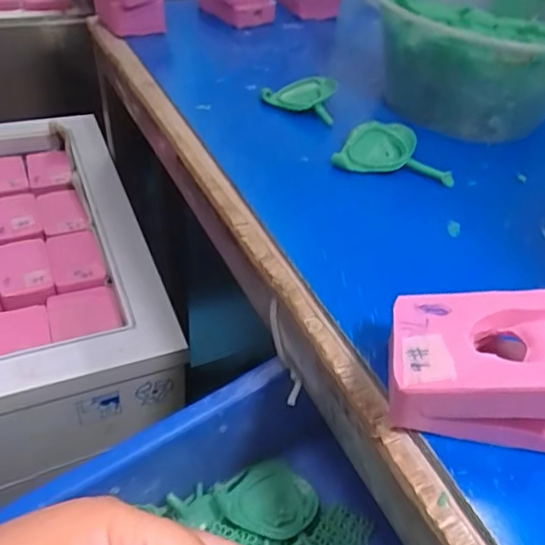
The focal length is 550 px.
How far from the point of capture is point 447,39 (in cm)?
33.7

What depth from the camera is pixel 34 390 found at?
391mm

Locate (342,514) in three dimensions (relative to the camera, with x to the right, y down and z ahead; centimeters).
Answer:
(4.0, 13.7, 31.1)

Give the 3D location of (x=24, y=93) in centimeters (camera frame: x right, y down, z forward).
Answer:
(-37.5, -27.1, 83.2)

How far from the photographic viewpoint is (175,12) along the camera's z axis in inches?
19.93

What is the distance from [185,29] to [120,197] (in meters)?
0.202

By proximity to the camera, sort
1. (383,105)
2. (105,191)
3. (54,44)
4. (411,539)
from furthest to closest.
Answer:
(54,44)
(105,191)
(383,105)
(411,539)

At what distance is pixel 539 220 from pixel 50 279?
39.8 cm

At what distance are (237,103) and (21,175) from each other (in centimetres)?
33.3

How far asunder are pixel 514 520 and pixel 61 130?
1.982ft

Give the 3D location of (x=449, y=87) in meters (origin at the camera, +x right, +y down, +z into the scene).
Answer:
(0.115, -0.120, 0.356)

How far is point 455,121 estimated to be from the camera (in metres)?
0.376

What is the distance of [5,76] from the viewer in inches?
31.19

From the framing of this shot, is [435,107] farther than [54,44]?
No

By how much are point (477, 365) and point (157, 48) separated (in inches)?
15.63

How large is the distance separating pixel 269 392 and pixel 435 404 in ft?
0.417

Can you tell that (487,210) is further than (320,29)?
No

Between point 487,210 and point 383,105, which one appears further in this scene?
point 383,105

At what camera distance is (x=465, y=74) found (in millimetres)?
341

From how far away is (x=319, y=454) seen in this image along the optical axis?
0.333 metres

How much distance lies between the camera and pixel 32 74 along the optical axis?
78.7cm

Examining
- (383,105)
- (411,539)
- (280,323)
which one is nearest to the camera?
(411,539)

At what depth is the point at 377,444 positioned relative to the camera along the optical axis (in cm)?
21.0
